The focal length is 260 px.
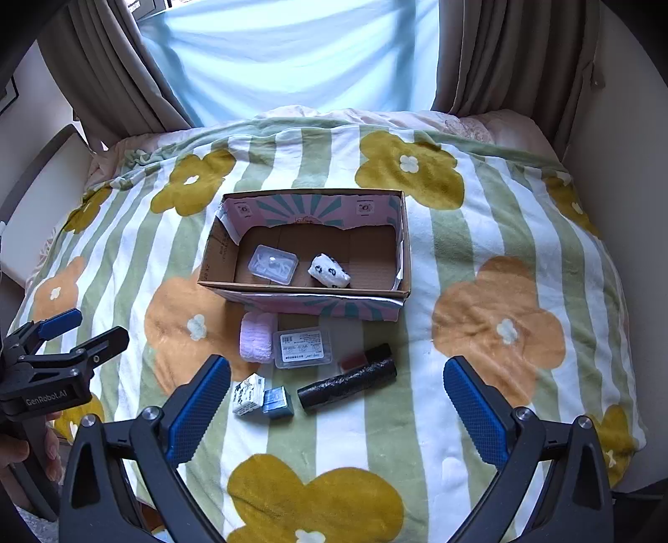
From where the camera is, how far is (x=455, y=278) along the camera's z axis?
0.422m

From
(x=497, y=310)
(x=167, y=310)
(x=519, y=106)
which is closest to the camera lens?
(x=497, y=310)

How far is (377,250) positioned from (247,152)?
0.450m

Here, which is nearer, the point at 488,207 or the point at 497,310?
the point at 497,310

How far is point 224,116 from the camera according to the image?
0.908 meters

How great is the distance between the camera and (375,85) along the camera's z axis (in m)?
0.805

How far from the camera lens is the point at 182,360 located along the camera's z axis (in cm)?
38.3

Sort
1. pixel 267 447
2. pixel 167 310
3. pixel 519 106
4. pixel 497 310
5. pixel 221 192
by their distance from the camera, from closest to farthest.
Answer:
pixel 267 447
pixel 497 310
pixel 167 310
pixel 221 192
pixel 519 106

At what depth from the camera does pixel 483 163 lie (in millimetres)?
516

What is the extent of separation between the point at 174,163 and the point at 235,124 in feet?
0.776

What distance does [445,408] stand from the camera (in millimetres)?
315

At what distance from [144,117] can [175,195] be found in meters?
0.590

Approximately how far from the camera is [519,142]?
22.05 inches

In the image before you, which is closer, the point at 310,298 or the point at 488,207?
the point at 310,298

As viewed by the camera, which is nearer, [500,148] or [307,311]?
[307,311]

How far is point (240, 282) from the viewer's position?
18.09 inches

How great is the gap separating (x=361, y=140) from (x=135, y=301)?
66.1 cm

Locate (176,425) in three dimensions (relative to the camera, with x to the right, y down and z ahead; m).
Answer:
(-0.052, 0.050, 0.062)

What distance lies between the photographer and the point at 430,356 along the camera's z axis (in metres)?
0.375

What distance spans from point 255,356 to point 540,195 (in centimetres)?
77.8

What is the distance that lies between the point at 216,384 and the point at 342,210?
369mm

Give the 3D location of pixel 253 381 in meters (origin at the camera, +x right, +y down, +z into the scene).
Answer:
(-0.115, 0.155, 0.328)

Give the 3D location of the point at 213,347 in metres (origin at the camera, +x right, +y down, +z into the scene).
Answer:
(-0.214, 0.132, 0.403)
